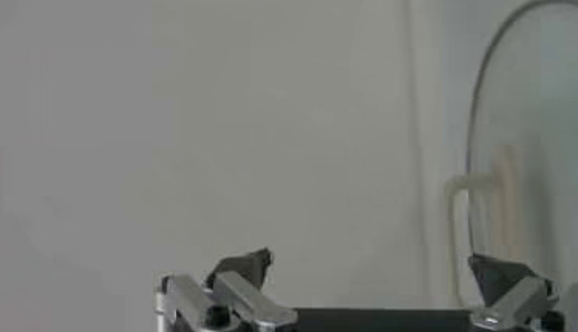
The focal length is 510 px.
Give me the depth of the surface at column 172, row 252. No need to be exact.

About 68 centimeters

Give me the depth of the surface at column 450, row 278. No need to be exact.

About 57 centimeters

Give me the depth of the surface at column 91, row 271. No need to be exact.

About 69 centimeters

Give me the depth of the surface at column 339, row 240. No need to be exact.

About 67 centimeters

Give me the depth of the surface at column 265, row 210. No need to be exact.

About 67 centimeters

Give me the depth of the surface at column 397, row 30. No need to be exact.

About 64 centimeters

